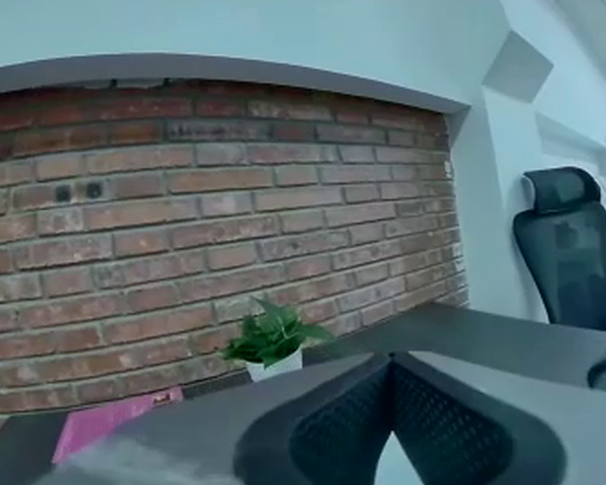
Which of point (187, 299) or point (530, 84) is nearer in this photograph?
point (187, 299)

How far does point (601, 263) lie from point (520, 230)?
41.8 centimetres

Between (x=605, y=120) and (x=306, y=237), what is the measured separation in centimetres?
305.1

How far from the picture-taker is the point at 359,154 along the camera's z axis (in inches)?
29.03

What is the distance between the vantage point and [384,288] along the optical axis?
767 millimetres

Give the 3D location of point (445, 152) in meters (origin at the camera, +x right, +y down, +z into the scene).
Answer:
(0.507, -0.326, 0.855)

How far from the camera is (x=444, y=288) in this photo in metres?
0.85

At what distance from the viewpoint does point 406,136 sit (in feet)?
2.60

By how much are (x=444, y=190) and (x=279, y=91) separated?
629mm

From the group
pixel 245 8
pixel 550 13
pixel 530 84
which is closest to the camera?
pixel 245 8

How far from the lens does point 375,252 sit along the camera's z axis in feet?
2.48

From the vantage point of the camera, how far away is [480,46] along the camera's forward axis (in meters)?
0.62

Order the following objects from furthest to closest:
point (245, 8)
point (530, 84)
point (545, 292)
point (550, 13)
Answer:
1. point (550, 13)
2. point (530, 84)
3. point (545, 292)
4. point (245, 8)

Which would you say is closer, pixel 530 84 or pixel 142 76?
pixel 142 76

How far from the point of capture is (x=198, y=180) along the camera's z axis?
606 mm

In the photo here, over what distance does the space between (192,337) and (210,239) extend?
0.712 feet

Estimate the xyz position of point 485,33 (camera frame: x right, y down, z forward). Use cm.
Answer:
(55.1, -68.4, 59.3)

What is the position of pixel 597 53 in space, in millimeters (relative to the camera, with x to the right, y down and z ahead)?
(3546, -2403, 1614)

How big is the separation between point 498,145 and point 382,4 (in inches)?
22.83

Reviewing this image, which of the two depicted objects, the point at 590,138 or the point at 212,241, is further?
the point at 590,138

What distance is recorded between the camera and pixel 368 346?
62.9cm

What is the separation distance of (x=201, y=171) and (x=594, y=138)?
251.4 centimetres

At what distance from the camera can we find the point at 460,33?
0.68m
